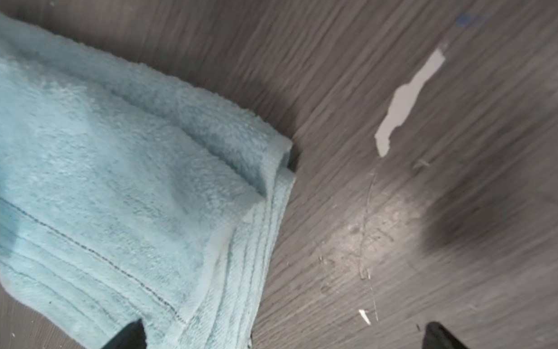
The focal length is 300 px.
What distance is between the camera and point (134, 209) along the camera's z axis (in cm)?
13.1

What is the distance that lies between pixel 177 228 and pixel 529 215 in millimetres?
125

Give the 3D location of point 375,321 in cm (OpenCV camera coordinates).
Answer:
(4.4, 6.1, 13.6)

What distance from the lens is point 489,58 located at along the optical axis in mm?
80

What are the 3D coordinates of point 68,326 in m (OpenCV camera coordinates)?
(-0.125, 0.084, 0.188)

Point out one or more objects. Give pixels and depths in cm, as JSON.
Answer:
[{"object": "folded towel", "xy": [116, 180], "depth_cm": 12.8}]

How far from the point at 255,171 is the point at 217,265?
0.140 ft

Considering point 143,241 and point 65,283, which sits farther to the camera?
point 65,283

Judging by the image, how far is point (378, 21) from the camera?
0.283 ft

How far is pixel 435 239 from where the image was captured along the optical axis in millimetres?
109

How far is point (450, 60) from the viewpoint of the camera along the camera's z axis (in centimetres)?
8.4

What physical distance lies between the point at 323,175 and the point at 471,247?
0.185 feet

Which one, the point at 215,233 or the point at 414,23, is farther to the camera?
the point at 215,233

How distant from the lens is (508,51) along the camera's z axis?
0.255 ft

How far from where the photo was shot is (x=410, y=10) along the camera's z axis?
0.082 metres

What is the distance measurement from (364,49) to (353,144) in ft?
0.097

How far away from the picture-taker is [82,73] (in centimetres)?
12.3

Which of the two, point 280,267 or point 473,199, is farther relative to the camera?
point 280,267
